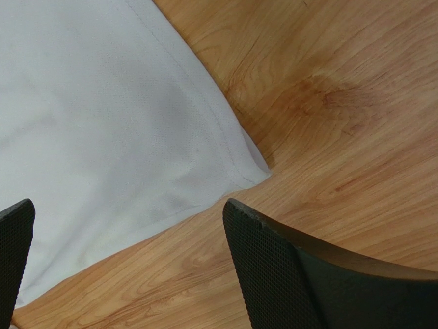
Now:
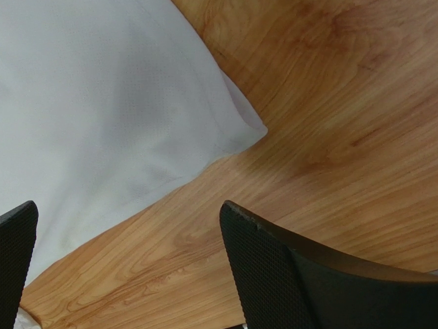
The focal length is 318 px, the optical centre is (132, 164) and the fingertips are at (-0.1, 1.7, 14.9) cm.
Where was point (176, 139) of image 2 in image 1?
[196, 174]
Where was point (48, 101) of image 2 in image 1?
[88, 133]
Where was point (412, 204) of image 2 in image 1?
[381, 242]
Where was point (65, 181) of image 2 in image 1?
[90, 203]
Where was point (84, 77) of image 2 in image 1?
[124, 117]
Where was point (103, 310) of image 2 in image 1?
out of view
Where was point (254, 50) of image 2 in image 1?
[265, 112]
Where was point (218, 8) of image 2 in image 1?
[241, 78]
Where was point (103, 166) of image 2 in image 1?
[129, 192]
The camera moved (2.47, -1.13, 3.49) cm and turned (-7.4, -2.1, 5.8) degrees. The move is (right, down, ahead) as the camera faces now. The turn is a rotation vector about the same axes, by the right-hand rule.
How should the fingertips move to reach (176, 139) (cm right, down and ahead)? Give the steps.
Match in image 1: (196, 174)
Lens distortion: small
With the camera's turn undone = (196, 174) rotated by (7.4, 2.1, -5.8) degrees = (207, 126)
Disparity in x = 207 - 176 = 31 px
Pixels from centre = 207 - 132 = 75 px
Depth = (focal length * move right - pixels from centre * move ahead) / disparity = (318 * 2.47 - 75 * 3.49) / 31 = (785.46 - 261.75) / 31 = 523.71 / 31 = 16.9 cm
Right of the camera = (x - centre x) * depth / focal length = (176 - 132) * 16.9 / 318 = 2.3 cm
Down from the camera = (y - centre y) * depth / focal length = (139 - 164) * 16.9 / 318 = -1.3 cm
From the fingertips = (right, down, depth) - fingertips = (2.3, -1.3, 16.9) - (-0.1, 1.7, 14.9) = (2.4, -3.0, 2.0) cm
Between the fingers? no
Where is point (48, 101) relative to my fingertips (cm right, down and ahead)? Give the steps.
Match in image 1: (88, 133)
Lens distortion: small
With the camera's turn undone = (88, 133) rotated by (7.4, 2.1, -5.8) degrees = (94, 95)
Disparity in x = 94 - 48 = 46 px
Pixels from centre = 94 - 132 = -38 px
Depth = (focal length * move right - pixels from centre * move ahead) / disparity = (318 * 2.47 - (-38) * 3.49) / 46 = (785.46 - (-132.62)) / 46 = 918.08 / 46 = 20.0 cm
Right of the camera = (x - centre x) * depth / focal length = (48 - 132) * 20.0 / 318 = -5.3 cm
Down from the camera = (y - centre y) * depth / focal length = (101 - 164) * 20.0 / 318 = -4.0 cm
From the fingertips = (right, down, depth) - fingertips = (-5.3, -4.0, 20.0) - (-0.1, 1.7, 14.9) = (-5.2, -5.7, 5.1) cm
Between the fingers? no
